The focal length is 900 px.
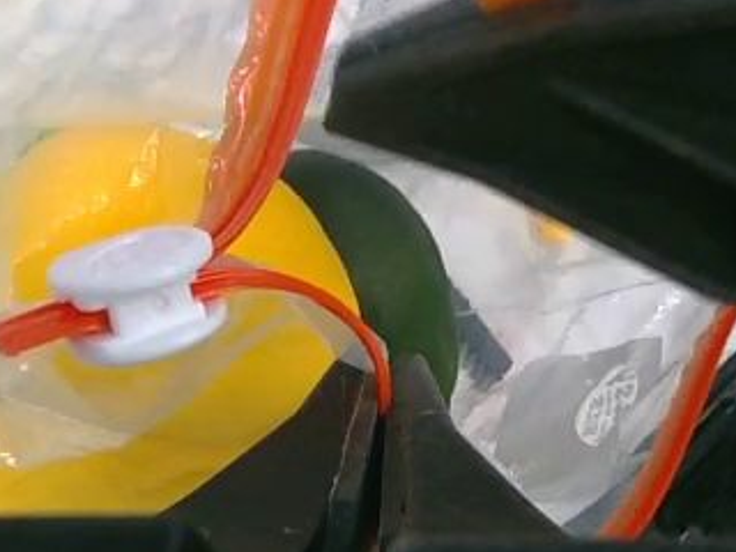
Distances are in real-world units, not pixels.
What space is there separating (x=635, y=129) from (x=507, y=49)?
2.4 cm

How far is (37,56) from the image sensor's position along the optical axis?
363 mm

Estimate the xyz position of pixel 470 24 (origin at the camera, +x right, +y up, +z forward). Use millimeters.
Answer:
(16, 38, 135)

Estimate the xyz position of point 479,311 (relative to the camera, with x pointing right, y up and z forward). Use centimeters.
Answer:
(5.9, -1.9, 47.3)

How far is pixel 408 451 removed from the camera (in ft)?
0.32

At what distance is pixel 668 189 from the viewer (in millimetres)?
150

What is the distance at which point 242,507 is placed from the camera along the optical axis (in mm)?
83

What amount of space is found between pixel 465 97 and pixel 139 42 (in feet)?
0.92

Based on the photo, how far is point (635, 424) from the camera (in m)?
0.53

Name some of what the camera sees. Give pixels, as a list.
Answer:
- white slider (139, 293)
- red-orange zipper (284, 42)

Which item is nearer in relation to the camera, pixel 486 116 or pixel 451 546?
pixel 451 546

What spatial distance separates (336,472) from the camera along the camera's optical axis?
0.09 meters

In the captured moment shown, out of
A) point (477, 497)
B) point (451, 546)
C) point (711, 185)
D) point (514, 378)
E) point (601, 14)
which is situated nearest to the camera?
point (451, 546)

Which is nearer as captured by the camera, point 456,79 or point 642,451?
point 456,79

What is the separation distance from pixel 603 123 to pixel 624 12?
0.02 metres

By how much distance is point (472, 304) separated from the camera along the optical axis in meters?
0.47

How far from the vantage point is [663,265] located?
152 mm
